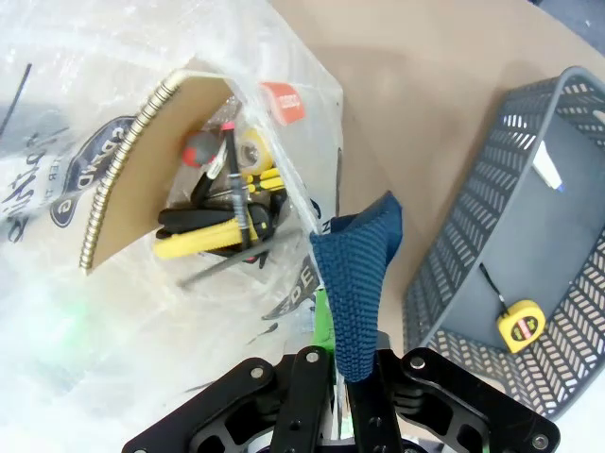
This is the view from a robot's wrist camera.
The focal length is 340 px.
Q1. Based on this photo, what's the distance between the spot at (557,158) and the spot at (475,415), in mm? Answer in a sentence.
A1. distance from the spot at (557,158) to the spot at (475,415) is roughly 320 mm

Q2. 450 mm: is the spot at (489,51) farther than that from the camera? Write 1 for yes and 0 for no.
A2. 0

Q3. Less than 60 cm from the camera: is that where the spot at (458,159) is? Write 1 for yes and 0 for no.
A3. 1

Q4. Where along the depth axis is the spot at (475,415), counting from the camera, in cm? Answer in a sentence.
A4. Seen from the camera, the spot at (475,415) lies at a depth of 7.3 cm.

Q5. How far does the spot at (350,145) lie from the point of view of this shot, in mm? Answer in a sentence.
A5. The spot at (350,145) lies at roughly 316 mm from the camera.

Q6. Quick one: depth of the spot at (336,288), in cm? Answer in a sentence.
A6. The camera is separated from the spot at (336,288) by 9.2 cm.

